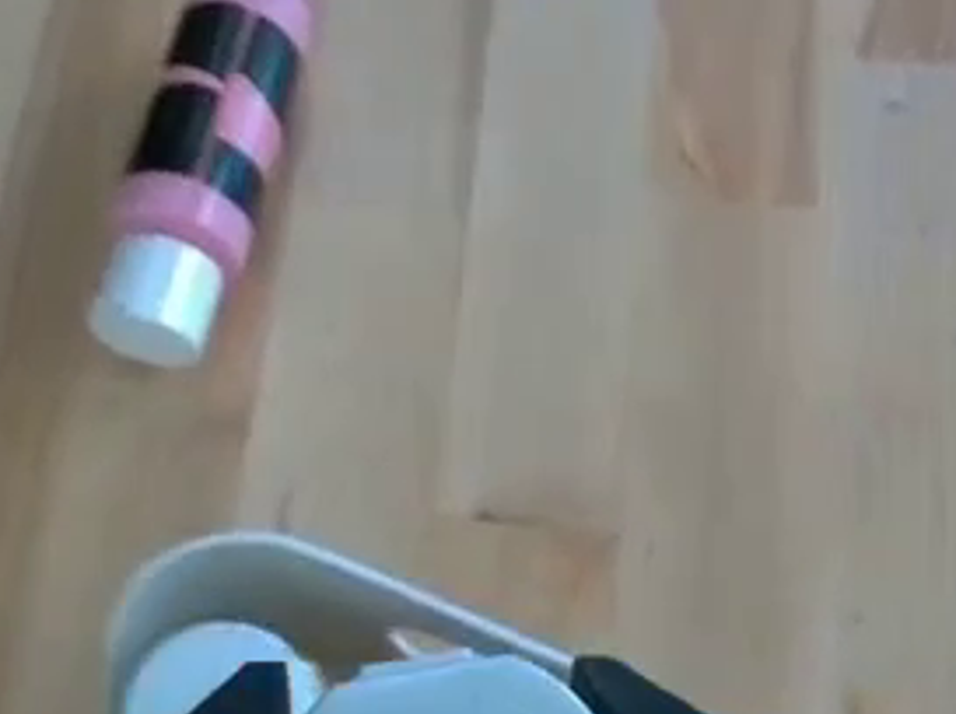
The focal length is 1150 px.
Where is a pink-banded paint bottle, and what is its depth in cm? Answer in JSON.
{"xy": [204, 152], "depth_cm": 26.5}
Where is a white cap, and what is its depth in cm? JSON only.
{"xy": [152, 313], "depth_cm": 25.7}
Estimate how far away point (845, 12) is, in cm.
30.6
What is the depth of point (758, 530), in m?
0.262
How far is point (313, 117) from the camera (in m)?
0.305
